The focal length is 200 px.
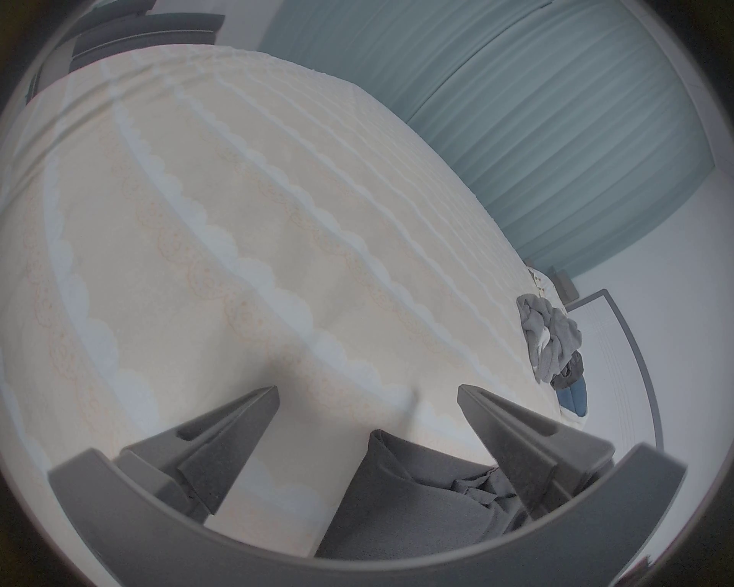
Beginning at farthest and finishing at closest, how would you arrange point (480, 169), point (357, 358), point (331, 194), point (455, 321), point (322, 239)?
point (480, 169) > point (455, 321) > point (331, 194) > point (322, 239) > point (357, 358)

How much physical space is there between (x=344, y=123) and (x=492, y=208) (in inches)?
52.16

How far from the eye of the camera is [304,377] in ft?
0.301

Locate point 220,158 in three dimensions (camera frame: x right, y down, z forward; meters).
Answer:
(-0.111, -0.103, 0.111)

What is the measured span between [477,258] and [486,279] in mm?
49

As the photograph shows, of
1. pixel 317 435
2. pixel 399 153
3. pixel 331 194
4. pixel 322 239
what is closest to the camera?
pixel 317 435

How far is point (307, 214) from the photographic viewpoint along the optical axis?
13.9 cm

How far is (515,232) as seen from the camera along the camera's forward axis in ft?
3.933

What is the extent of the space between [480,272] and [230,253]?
0.356 m

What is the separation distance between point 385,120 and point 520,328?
0.736 m

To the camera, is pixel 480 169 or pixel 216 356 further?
pixel 480 169

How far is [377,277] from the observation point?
0.153 meters

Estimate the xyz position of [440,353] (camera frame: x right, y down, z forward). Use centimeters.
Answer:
(6.3, 5.1, 16.0)

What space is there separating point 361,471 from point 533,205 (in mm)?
1635

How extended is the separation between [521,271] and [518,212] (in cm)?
68.9

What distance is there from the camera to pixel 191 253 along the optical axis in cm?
8.0

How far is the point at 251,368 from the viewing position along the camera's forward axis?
7.9 cm

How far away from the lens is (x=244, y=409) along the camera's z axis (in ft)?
0.202

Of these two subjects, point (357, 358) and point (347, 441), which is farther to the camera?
point (357, 358)

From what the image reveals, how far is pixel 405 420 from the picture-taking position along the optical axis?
0.368 feet

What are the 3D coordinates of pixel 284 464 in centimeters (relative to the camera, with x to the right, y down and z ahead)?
(-3.6, 7.6, 6.7)

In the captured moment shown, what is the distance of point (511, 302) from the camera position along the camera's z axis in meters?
0.388

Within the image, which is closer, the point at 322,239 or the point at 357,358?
the point at 357,358
